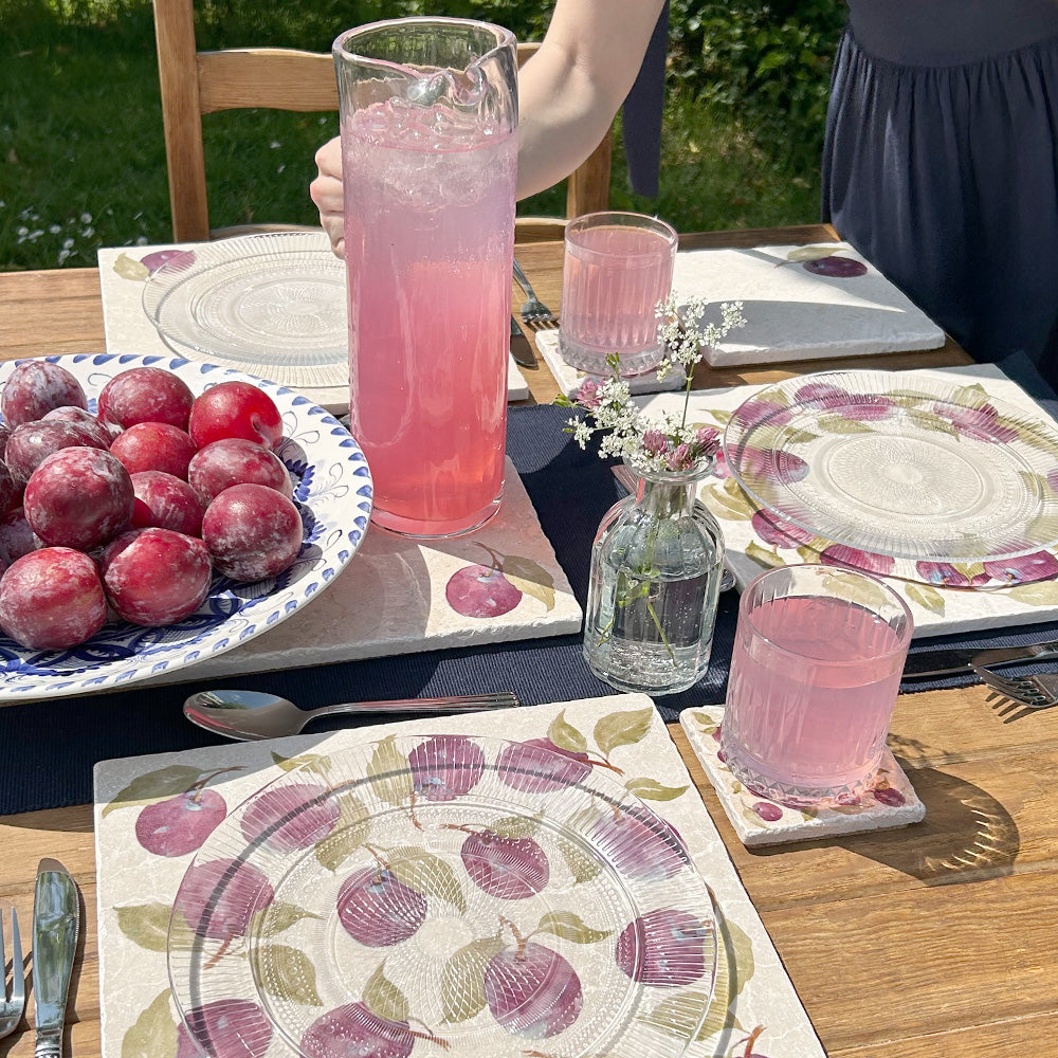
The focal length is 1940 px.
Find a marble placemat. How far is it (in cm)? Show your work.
Position in the image: (421, 598)
Edge pixels: (148, 680), (554, 557)
Apparent size = √((554 − 148)² + (680 − 557)²) = 424 px
Actual size ≈ 24.1 cm
Distance = focal length × actual size ÷ apparent size = 1940 × 24.1 ÷ 424 = 110.3 cm
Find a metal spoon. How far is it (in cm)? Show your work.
Position in the image: (292, 718)
Edge pixels: (187, 715), (521, 703)
Apparent size = √((521 − 187)² + (715 − 703)²) = 334 px
Actual size ≈ 17.3 cm
Distance = focal length × actual size ÷ apparent size = 1940 × 17.3 ÷ 334 = 100.5 cm
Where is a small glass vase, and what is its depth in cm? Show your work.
Position in the image: (654, 585)
Edge pixels: (641, 691), (671, 471)
Apparent size = √((671 − 641)² + (691 − 471)²) = 222 px
Actual size ≈ 11.9 cm
Distance = focal length × actual size ÷ apparent size = 1940 × 11.9 ÷ 222 = 104.0 cm
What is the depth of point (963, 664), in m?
1.074
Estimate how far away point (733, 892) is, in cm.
93.2
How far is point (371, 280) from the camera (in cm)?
109.2
